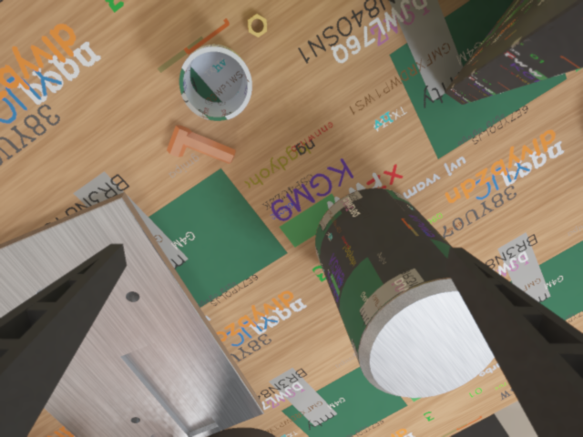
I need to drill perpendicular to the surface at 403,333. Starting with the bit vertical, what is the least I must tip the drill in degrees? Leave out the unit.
0
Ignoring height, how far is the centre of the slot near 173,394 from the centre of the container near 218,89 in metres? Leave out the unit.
0.240
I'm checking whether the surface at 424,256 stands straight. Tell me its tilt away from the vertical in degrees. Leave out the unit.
0
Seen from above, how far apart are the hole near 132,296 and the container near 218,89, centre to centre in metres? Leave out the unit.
0.153
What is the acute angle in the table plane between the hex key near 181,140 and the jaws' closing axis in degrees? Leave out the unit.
25
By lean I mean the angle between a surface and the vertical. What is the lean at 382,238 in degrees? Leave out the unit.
0
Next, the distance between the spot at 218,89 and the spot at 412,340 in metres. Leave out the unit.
0.161
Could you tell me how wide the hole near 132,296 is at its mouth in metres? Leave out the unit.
0.009
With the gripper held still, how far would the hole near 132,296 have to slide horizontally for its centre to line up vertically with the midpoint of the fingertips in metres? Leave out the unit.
0.130
